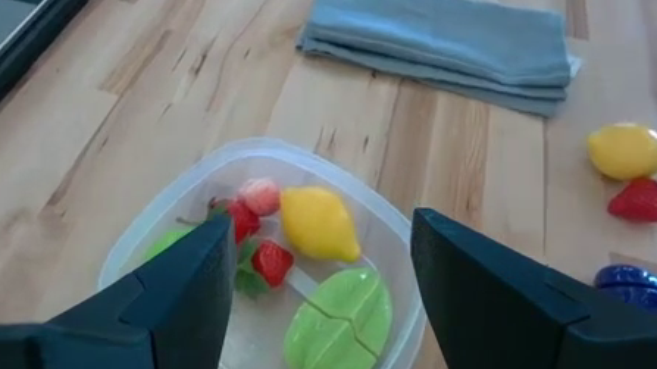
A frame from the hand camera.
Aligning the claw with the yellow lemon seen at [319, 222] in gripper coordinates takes 16 millimetres to the right and 88 millimetres down.
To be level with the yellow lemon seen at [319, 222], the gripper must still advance 165 millimetres.
